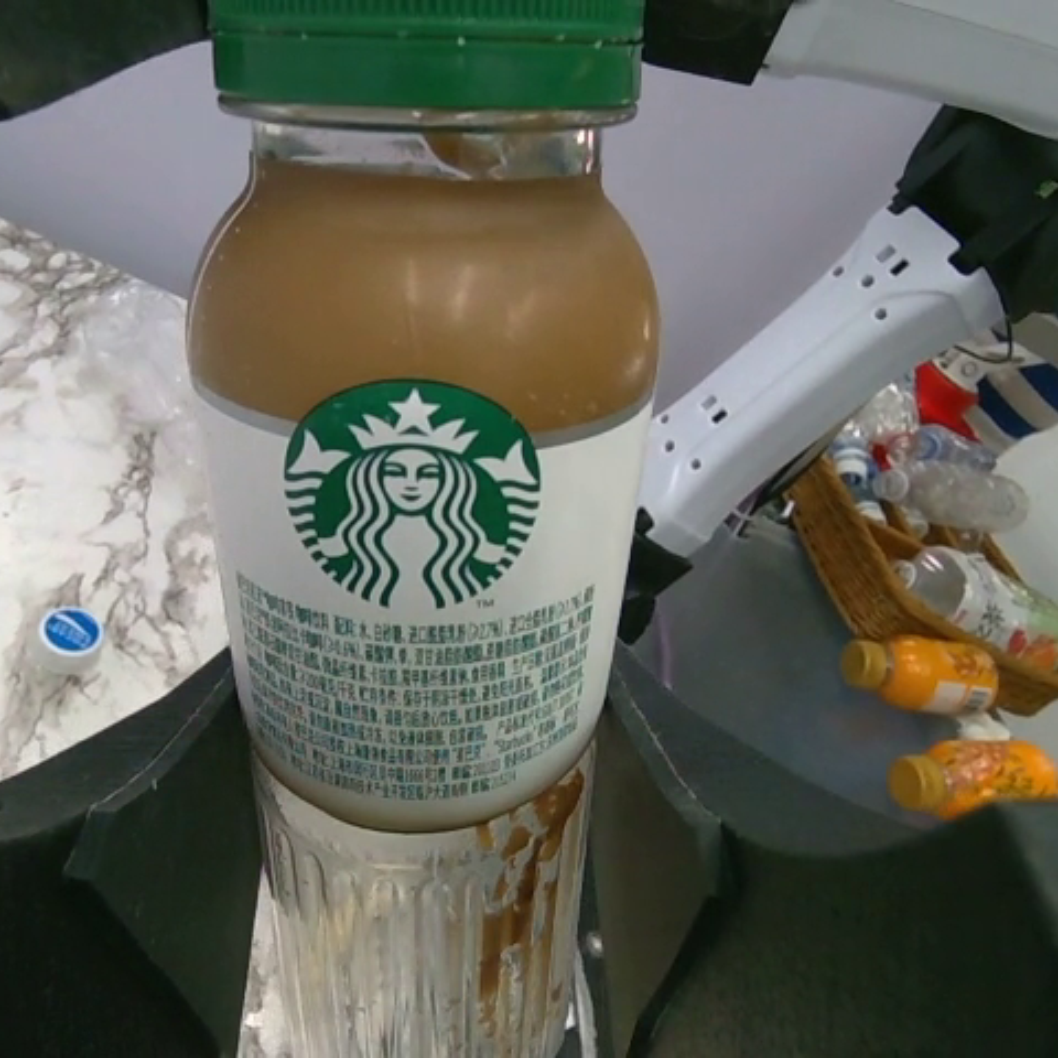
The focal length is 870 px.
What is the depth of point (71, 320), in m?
0.588
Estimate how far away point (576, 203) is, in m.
0.081
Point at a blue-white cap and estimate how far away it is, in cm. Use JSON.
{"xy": [69, 640], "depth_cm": 40.7}
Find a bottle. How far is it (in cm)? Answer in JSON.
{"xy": [920, 673], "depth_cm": 72.5}
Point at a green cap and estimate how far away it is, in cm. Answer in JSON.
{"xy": [314, 54], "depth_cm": 7.2}
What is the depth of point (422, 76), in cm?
7.1
